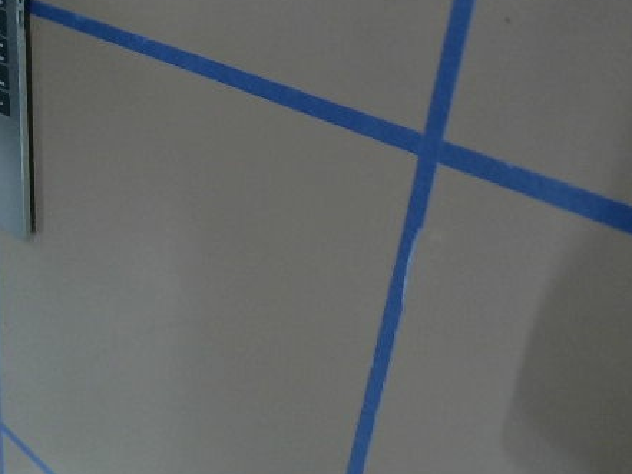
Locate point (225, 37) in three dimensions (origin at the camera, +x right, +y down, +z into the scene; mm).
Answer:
(-47, -104, 358)

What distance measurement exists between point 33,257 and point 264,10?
1.018 feet

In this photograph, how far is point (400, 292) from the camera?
1.033ft

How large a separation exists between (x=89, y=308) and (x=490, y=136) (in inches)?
13.60

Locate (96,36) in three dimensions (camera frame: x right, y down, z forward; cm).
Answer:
(-13.6, -12.5, 43.1)

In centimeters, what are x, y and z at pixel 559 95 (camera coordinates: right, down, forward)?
(9.3, -5.4, 25.0)

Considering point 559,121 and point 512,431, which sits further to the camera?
point 512,431

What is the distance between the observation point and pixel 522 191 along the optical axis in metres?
0.267

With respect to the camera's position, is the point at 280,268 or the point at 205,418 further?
the point at 205,418

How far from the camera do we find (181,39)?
380mm

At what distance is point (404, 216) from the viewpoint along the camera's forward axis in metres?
0.305

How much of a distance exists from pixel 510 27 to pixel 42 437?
0.534 m

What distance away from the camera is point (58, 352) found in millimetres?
546

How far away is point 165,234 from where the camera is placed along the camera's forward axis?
42.4 centimetres

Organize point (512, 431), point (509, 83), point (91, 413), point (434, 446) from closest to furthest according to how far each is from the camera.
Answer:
point (509, 83) → point (512, 431) → point (434, 446) → point (91, 413)

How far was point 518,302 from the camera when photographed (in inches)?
10.87

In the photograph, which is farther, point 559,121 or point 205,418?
point 205,418

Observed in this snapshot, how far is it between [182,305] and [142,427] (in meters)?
0.121

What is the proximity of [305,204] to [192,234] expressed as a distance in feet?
0.313

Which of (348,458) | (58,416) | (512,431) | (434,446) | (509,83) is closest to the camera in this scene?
(509,83)

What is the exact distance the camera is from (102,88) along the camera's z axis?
437 millimetres

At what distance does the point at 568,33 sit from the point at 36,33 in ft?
1.219

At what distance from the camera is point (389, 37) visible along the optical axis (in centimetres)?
29.4
